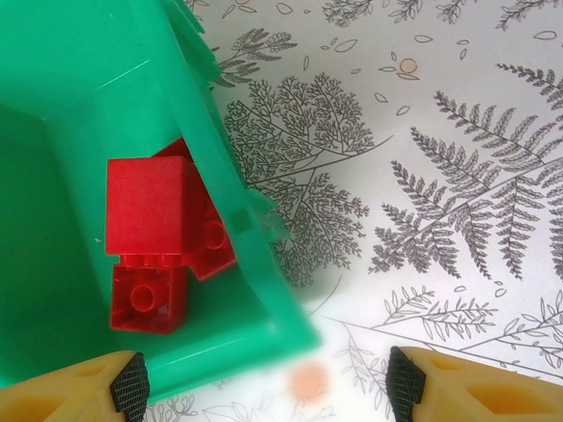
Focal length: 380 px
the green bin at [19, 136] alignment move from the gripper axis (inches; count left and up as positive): (+5.1, +1.2)
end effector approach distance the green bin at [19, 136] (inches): 5.2
